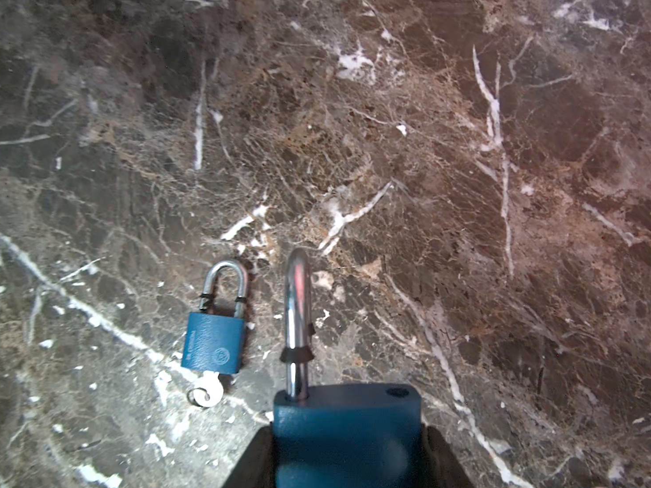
Measure the width of the padlock @ column 216, row 333 from the image.
A) 73 mm B) 32 mm C) 48 mm D) 109 mm
B) 32 mm
What is the distance between the camera and the padlock @ column 216, row 333?
A) 728 mm B) 195 mm C) 376 mm D) 101 mm
B) 195 mm
